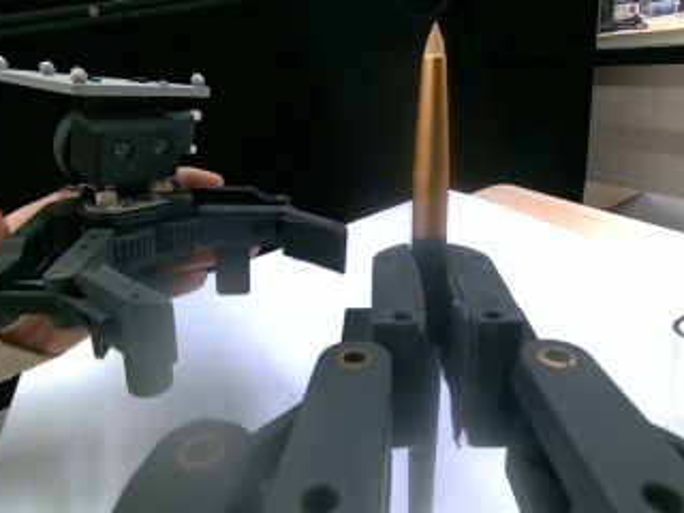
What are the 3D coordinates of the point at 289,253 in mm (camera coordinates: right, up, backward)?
(-27, 2, -249)

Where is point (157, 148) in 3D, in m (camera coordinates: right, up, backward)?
(-0.089, 0.053, -0.235)

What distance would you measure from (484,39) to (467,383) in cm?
151.7

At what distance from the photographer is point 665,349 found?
0.28 m

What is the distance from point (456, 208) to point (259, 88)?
875 mm

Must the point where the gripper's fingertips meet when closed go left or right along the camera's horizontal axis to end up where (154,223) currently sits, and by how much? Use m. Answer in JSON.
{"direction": "left", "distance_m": 0.107}

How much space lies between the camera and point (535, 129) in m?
1.32

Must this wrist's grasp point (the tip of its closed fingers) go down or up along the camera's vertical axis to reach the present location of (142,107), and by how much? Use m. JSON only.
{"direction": "up", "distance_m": 0.079}

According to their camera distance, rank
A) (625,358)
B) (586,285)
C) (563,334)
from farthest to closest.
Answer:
(586,285) > (563,334) > (625,358)

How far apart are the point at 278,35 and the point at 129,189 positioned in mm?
1145

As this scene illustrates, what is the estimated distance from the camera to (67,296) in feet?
0.56

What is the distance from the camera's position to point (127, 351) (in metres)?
0.16

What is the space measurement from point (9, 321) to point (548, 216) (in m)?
0.50

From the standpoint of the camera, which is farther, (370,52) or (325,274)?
(370,52)

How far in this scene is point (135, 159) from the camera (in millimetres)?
228

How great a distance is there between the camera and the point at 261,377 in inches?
13.63

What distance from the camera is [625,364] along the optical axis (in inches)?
10.82

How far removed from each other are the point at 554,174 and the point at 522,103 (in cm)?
23.1

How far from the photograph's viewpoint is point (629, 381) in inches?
10.36

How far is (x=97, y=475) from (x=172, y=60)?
1.07m

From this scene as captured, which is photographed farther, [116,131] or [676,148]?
[676,148]

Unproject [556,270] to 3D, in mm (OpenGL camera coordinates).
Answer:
(186, -12, -385)

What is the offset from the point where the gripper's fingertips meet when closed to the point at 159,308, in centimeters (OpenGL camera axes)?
(-7.7, -0.8, -4.1)

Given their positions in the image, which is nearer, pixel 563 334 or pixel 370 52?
pixel 563 334

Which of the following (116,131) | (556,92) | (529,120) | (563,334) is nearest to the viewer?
(116,131)

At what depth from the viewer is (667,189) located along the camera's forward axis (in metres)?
1.39

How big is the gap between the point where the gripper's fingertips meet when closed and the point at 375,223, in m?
0.45
